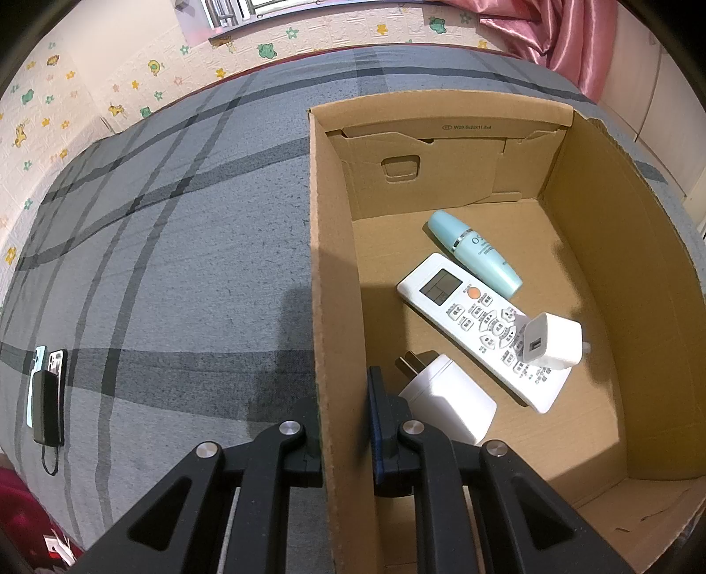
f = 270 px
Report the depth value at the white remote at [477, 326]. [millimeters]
160 mm
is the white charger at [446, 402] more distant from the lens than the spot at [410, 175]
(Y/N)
N
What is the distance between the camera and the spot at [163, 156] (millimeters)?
407 mm
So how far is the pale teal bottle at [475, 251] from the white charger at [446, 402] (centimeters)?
11.1 cm
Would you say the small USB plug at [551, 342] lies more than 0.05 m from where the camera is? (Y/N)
Y
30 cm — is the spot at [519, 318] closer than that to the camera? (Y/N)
Y
